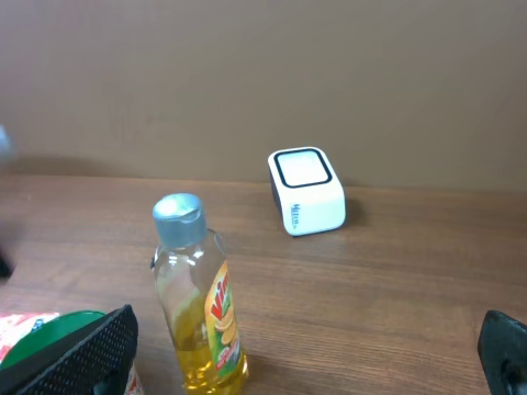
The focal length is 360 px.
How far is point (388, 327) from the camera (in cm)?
33.8
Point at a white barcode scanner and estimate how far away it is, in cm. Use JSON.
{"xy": [305, 184], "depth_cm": 49.5}
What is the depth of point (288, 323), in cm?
34.9
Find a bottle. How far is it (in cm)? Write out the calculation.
Location: (191, 269)
Opposite edges: (162, 303), (229, 289)
Apparent size = sqrt((229 - 162)^2 + (303 - 289)^2) = 68 px
Physical size ≈ 4.4 cm
Distance = focal length * physical size / apparent size = 360 * 4.4 / 68 = 23.3 cm
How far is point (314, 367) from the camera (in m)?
0.30
